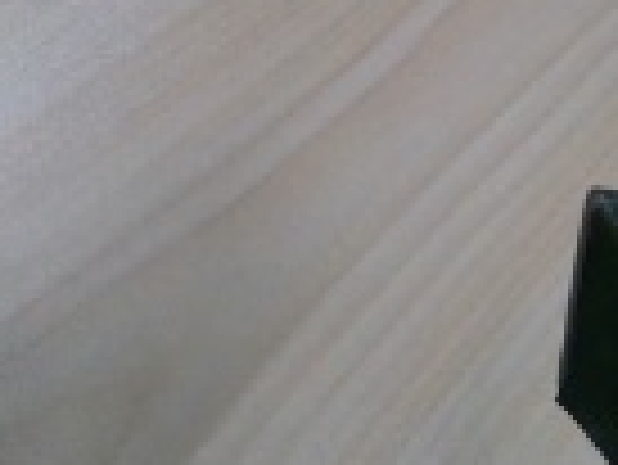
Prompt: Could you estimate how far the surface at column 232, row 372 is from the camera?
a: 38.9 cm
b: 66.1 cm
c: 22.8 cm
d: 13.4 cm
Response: d

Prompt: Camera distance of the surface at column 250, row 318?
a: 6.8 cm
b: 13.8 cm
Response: b

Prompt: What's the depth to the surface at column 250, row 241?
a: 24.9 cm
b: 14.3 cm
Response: b

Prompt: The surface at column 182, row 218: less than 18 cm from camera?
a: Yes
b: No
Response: a

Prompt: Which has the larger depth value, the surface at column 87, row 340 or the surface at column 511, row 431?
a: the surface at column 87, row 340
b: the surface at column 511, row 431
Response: b

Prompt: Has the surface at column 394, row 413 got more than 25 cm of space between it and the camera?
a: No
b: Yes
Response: a

